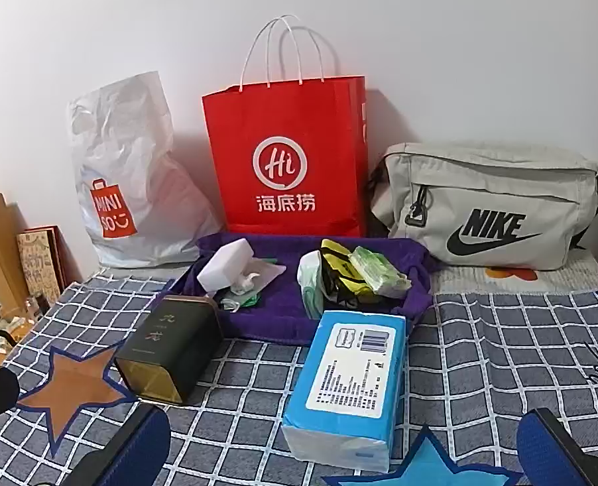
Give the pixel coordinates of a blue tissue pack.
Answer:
(347,378)

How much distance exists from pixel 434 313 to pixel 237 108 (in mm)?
413

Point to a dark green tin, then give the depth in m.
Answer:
(170, 347), 0.409 m

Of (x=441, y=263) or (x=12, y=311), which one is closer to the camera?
(x=441, y=263)

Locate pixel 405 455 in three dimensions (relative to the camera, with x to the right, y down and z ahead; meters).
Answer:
(0.093, 0.191, 0.323)

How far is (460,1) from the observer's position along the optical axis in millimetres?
551

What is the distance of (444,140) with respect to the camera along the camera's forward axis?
66.4cm

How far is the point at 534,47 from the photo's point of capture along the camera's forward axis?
55.0cm

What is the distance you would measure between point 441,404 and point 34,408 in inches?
19.63

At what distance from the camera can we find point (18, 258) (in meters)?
0.97

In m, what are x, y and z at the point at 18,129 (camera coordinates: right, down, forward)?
(-0.727, -0.311, 0.843)

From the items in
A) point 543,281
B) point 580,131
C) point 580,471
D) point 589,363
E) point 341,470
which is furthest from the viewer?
point 580,131

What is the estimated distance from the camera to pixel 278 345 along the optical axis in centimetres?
48.5

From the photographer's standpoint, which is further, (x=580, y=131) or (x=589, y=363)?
(x=580, y=131)

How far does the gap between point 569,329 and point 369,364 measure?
11.41 inches

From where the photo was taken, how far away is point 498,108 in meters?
0.61

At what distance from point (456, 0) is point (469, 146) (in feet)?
0.83

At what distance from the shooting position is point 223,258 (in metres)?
0.57

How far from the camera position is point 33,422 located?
39.6 centimetres

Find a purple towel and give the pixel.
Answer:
(269, 315)
